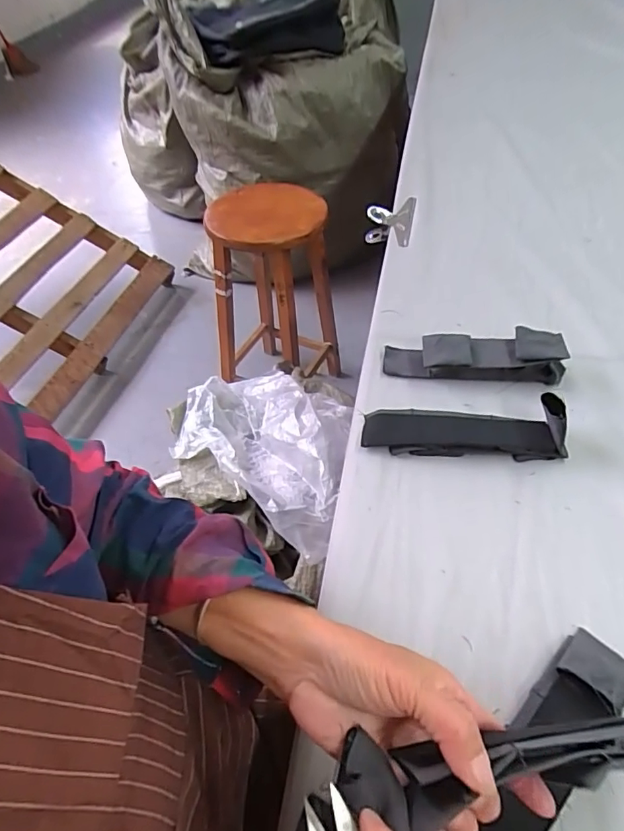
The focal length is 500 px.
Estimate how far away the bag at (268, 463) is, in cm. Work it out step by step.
Edge pixels: (332, 388), (289, 543)
Real size ≈ 29.7 cm
Apparent size = √((332 - 289)² + (543 - 388)²) = 161 px
Distance = focal length · real size / apparent size = 500 · 29.7 / 161 = 92.2 cm
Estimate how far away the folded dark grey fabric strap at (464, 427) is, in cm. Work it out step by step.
Edge pixels: (361, 441), (567, 424)
Real size ≈ 20.0 cm
Apparent size = √((567 - 361)² + (441 - 424)²) = 207 px
Distance = focal length · real size / apparent size = 500 · 20.0 / 207 = 48.3 cm
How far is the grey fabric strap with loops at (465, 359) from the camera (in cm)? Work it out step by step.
Edge pixels: (384, 348), (569, 357)
Real size ≈ 20.4 cm
Apparent size = √((569 - 384)² + (357 - 348)²) = 185 px
Distance = focal length · real size / apparent size = 500 · 20.4 / 185 = 55.1 cm
